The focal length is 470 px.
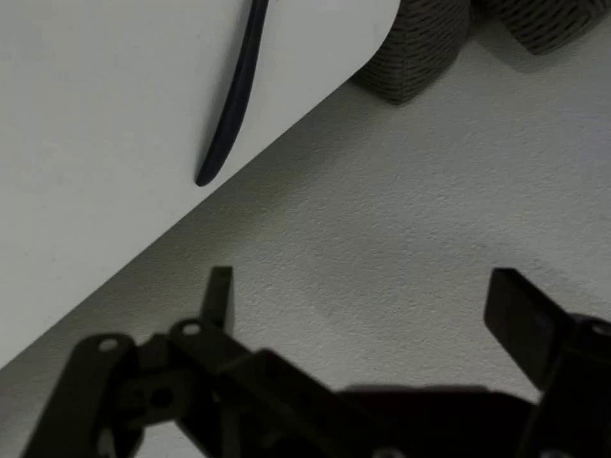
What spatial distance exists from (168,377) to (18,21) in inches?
6.51

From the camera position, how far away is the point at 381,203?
1.961 feet

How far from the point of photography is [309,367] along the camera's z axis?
53.1cm

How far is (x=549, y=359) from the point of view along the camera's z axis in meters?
0.130

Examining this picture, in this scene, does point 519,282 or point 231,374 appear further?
point 519,282

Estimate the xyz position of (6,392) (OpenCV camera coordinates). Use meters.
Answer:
(-0.354, 0.193, 0.533)

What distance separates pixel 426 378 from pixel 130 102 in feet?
1.371

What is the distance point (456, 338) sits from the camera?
0.525 metres

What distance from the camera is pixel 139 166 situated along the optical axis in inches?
11.11

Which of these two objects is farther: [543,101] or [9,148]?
[543,101]

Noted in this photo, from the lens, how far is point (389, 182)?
0.608 meters

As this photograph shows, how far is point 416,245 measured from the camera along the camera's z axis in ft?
1.879

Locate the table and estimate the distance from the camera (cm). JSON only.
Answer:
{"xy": [28, 159], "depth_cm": 22.8}

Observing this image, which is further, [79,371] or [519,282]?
[519,282]

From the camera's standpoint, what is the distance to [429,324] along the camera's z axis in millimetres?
535

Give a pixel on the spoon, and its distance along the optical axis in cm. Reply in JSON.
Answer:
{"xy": [240, 89], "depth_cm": 27.7}

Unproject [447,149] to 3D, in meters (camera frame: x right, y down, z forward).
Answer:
(0.182, -0.103, 0.617)

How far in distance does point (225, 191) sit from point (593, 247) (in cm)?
44.4

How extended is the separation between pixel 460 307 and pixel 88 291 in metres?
0.395
